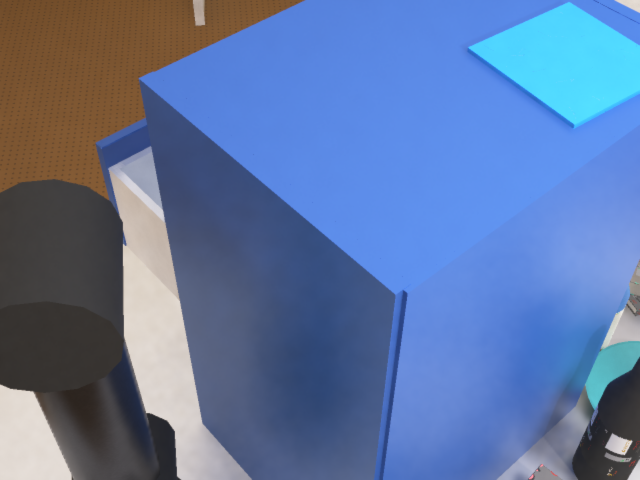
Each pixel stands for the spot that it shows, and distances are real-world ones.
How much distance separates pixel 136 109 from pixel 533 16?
2.185m

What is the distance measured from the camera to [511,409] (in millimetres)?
804

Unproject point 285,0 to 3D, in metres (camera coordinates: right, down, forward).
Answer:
(-0.127, -0.879, 3.139)

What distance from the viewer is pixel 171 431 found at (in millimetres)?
831

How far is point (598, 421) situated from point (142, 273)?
597 millimetres

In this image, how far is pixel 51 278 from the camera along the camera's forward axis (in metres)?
0.522

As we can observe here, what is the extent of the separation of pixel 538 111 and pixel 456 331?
0.164m

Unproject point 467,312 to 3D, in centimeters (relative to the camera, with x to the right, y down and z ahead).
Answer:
(9.9, 4.9, 57.2)

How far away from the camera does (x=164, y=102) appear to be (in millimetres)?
605

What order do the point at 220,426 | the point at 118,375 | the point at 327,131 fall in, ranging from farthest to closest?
1. the point at 220,426
2. the point at 118,375
3. the point at 327,131

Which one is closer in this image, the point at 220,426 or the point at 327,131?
the point at 327,131

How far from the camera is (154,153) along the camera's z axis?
0.670 meters

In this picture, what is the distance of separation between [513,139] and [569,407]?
0.503 meters

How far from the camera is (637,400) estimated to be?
0.812 m

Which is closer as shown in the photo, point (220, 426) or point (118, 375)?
point (118, 375)

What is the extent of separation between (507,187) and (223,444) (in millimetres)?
536

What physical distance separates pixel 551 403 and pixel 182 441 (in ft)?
1.340

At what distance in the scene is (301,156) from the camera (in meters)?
0.565

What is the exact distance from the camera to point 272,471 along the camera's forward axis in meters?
0.858

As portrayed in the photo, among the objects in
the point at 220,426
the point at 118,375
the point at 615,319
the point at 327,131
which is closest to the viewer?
the point at 327,131

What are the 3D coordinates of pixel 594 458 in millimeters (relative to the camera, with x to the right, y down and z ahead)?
(286, 228, 892)

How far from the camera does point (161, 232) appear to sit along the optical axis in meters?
0.820
